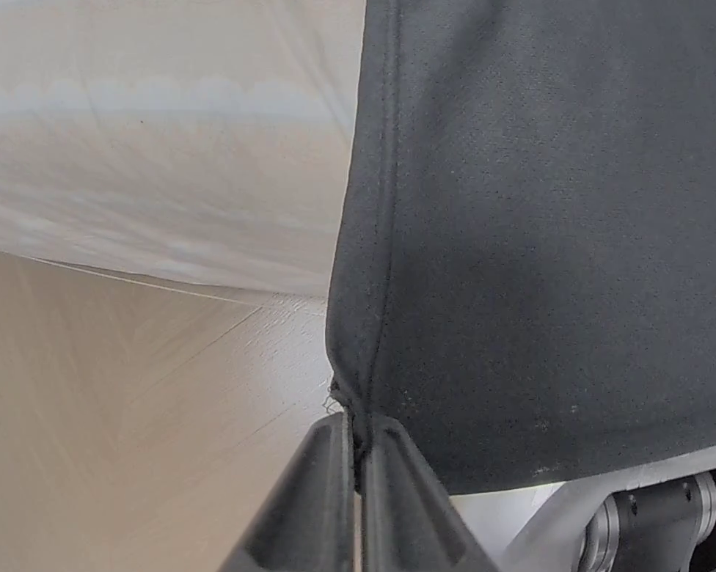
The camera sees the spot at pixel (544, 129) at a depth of 14 cm.
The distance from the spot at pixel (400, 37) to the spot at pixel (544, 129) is 7 cm.
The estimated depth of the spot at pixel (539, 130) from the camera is 14 cm.
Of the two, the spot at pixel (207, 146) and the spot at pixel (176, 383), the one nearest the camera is the spot at pixel (207, 146).
